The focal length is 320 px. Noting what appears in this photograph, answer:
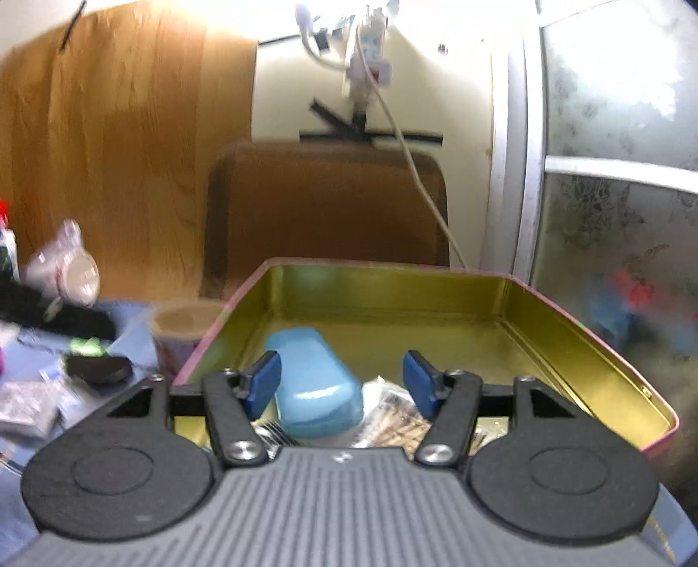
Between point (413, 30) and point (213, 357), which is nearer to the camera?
point (213, 357)

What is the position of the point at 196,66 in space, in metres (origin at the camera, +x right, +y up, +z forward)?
(-0.223, 0.335, 0.391)

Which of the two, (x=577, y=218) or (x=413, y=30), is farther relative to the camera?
(x=413, y=30)

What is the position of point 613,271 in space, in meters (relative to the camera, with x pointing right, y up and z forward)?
(0.358, 0.012, 0.314)

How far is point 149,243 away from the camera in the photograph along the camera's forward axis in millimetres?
470

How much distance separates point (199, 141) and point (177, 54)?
162 millimetres

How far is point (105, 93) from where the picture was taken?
37.4 cm

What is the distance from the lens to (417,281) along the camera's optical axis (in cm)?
38.0

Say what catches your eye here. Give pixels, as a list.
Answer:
- clear crinkled packet [388,410]
- light-blue plastic case [312,384]

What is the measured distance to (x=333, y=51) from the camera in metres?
0.42

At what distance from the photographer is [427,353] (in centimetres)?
32.9

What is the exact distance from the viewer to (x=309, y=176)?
0.45 m

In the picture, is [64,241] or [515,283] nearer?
[515,283]

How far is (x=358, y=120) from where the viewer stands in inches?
18.04

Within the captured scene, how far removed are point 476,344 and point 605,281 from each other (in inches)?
8.42

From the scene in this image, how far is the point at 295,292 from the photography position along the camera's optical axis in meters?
0.38

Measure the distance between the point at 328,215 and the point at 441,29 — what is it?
1.327ft

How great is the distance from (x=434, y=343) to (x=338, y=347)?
0.351 ft
